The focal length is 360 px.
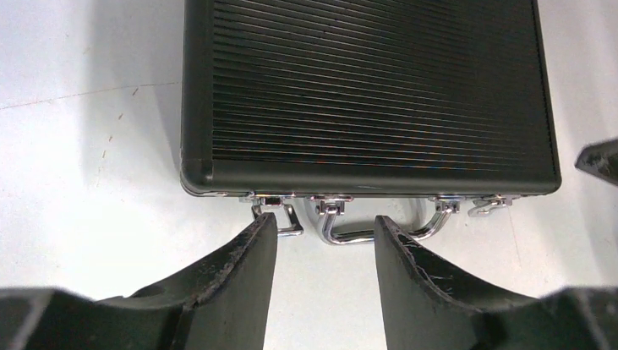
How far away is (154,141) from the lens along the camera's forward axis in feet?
0.81

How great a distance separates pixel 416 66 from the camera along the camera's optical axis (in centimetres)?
25.6

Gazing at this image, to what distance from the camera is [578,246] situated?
380 mm

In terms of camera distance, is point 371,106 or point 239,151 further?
point 371,106

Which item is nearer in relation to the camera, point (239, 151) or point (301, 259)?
point (239, 151)

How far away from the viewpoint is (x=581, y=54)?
436mm

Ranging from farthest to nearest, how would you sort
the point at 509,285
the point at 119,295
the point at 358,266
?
the point at 509,285 > the point at 358,266 > the point at 119,295

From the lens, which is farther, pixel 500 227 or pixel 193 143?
pixel 500 227

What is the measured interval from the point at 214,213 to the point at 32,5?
6.72 inches

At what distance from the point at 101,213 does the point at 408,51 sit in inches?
9.04

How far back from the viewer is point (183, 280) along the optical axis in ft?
0.27

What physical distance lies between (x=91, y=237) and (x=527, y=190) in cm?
31.2

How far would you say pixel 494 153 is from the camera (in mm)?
269

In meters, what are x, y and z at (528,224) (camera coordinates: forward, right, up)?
(0.358, 0.225, -0.051)

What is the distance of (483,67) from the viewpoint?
279 mm

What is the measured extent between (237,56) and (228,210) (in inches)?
4.12

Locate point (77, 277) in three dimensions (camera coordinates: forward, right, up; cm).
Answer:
(22.0, -13.7, -6.1)

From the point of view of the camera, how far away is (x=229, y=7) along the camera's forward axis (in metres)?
0.21

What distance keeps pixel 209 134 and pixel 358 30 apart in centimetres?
12.4

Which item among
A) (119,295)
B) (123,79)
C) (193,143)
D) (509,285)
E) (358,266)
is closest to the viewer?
(193,143)

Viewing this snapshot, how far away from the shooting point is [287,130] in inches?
8.34

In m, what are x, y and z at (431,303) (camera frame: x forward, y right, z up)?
(0.065, 0.023, -0.024)
